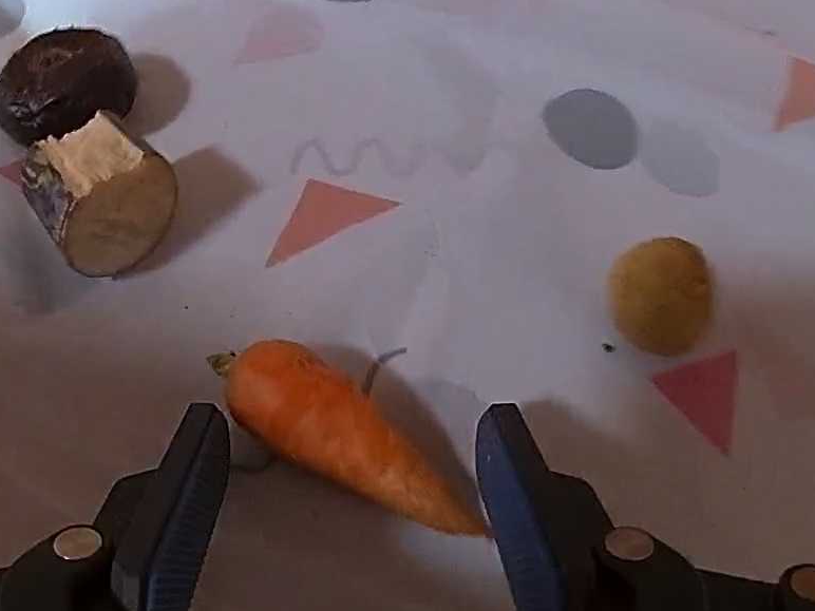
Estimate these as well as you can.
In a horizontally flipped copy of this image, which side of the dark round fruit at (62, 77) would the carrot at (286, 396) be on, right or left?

left

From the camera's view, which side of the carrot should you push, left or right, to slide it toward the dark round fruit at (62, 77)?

right

